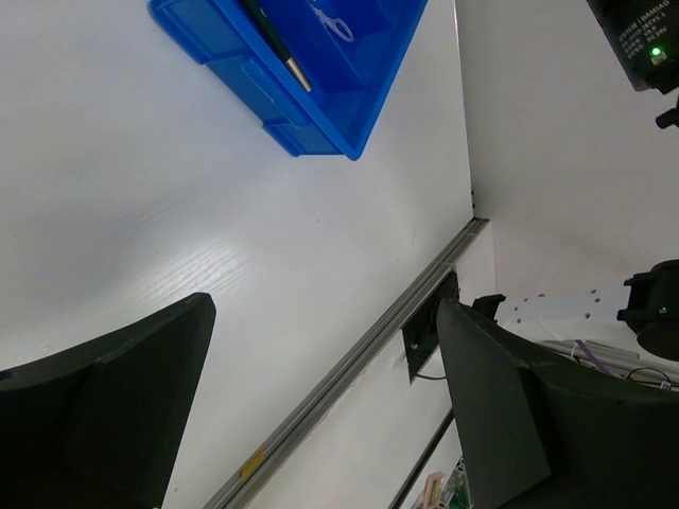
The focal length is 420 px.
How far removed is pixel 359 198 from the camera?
54.7cm

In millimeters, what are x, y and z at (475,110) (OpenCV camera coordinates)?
(263, -285, 800)

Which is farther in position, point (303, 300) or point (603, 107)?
point (603, 107)

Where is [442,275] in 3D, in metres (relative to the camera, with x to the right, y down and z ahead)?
(0.184, 0.030, 0.742)

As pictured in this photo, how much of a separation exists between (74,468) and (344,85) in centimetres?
42.9

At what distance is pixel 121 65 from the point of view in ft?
0.997

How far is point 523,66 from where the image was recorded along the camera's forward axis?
71.2 centimetres

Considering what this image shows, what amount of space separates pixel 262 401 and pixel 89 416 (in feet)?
1.341

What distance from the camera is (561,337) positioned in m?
0.545

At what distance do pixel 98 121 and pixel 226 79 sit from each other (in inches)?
4.49

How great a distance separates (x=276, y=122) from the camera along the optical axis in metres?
0.391

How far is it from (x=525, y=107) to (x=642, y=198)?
0.829ft

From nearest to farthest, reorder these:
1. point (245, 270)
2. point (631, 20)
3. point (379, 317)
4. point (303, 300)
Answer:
point (631, 20) < point (245, 270) < point (303, 300) < point (379, 317)

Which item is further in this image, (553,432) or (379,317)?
(379,317)

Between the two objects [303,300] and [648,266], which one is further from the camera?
[648,266]

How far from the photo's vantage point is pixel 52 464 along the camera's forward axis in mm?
69

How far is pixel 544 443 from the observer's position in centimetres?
7.2

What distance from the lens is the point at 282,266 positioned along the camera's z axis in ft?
1.503

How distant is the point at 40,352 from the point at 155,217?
12.6cm

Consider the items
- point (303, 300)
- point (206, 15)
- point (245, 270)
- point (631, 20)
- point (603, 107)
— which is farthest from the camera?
point (603, 107)

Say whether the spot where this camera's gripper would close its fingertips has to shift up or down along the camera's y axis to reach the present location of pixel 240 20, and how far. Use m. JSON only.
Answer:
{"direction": "up", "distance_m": 0.180}

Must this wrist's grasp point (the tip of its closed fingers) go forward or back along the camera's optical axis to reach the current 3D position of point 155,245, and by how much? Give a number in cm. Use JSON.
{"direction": "forward", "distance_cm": 19.4}

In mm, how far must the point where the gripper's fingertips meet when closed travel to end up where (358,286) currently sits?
427

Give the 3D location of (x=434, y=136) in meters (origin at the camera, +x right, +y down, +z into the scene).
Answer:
(0.155, -0.200, 0.681)

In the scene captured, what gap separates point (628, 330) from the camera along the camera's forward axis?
1.490 ft

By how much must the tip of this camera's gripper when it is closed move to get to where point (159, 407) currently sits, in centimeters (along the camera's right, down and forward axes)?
(-4.1, 2.2, -4.1)

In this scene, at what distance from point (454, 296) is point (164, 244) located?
58.3 cm
